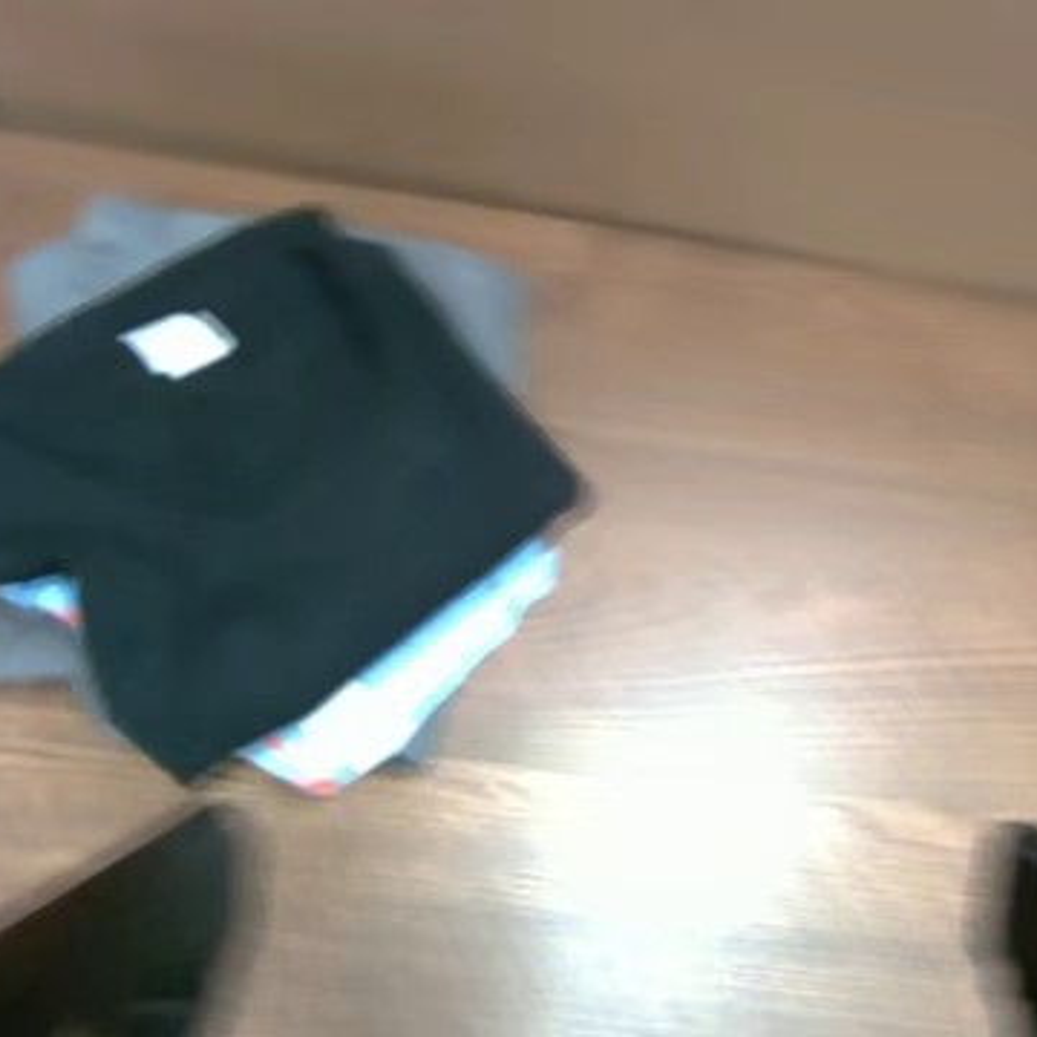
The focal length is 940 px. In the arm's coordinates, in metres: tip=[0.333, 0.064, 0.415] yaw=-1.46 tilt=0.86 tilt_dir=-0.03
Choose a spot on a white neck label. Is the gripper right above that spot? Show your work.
White neck label: pixel (180, 344)
Where the gripper would land: (482, 894)
Gap right in the image ≈ -0.150 m
Gap up in the image ≈ 0.217 m
Image right, in the arm's axes = (cos(yaw), sin(yaw)) = (cos(-1.46), sin(-1.46)) = (0.111, -0.994)
Image up, in the arm's axes = (-sin(yaw), cos(yaw)) = (0.994, 0.111)
Move = gap right × image right + gap up × image up = -0.150 × (0.111, -0.994) + 0.217 × (0.994, 0.111) = (0.199, 0.173) m
New position = tip + move = (0.333, 0.064) + (0.199, 0.173) = (0.532, 0.237) m
Distance to move = √(0.199² + 0.173²) = 0.264 m
Lined up (within 0.02 m)? 0.264 ≥ 0.02, so no
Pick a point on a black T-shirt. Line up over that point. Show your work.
Black T-shirt: pixel (249, 473)
Where the gripper would land: (482, 894)
Gap right in the image ≈ -0.115 m
Gap up in the image ≈ 0.164 m
Image right, in the arm's axes = (cos(yaw), sin(yaw)) = (cos(-1.46), sin(-1.46)) = (0.111, -0.994)
Image up, in the arm's axes = (-sin(yaw), cos(yaw)) = (0.994, 0.111)
Move = gap right × image right + gap up × image up = -0.115 × (0.111, -0.994) + 0.164 × (0.994, 0.111) = (0.150, 0.133) m
New position = tip + move = (0.333, 0.064) + (0.150, 0.133) = (0.483, 0.197) m
Distance to move = √(0.150² + 0.133²) = 0.200 m
Lined up to begin with (within 0.02 m)? 0.200 ≥ 0.02, so no
